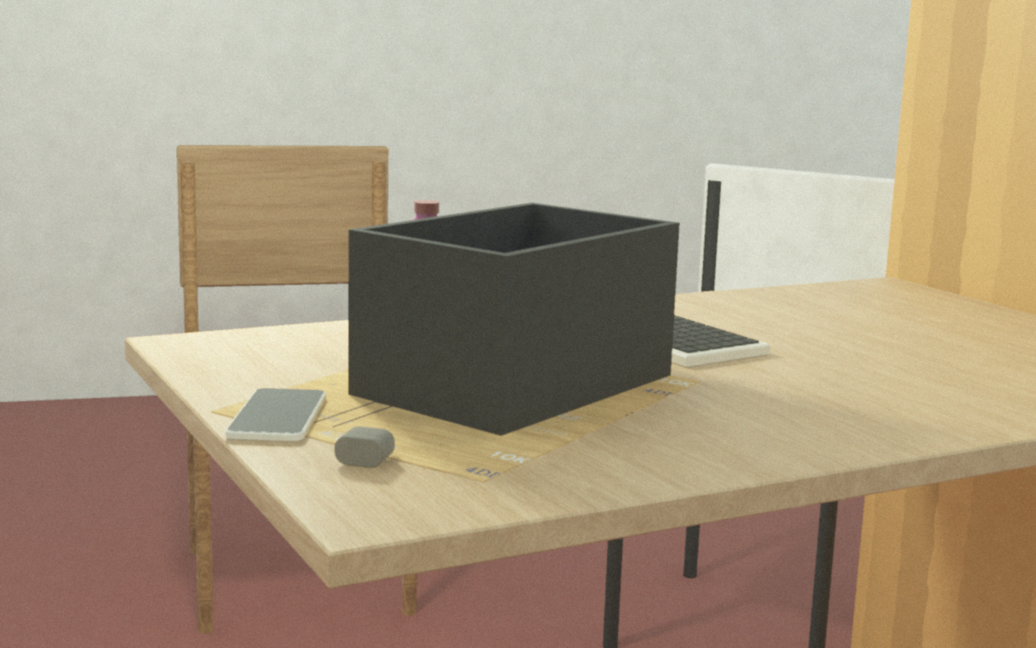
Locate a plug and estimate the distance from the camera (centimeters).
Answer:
(364, 446), 115.7 centimeters

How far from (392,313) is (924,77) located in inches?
42.37

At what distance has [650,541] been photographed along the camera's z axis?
297.8cm

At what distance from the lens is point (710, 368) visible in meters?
1.53

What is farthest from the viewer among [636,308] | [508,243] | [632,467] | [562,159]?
[562,159]

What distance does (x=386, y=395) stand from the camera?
1.34 m

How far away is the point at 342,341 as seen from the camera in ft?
5.26

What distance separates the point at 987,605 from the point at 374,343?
113.0cm

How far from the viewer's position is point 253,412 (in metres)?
1.28

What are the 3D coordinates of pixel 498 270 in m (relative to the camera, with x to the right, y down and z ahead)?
(-0.017, -0.048, 1.230)

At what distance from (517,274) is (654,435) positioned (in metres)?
0.20

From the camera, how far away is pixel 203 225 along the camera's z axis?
2697mm

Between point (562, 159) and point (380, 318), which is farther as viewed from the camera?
point (562, 159)

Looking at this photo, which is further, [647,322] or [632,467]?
[647,322]

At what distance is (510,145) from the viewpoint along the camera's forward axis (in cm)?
408.2

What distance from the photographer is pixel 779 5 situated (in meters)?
4.21

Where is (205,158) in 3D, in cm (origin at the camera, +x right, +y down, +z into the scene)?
(-61.7, -32.6, 266.8)

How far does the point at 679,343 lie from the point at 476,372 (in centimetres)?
38.8
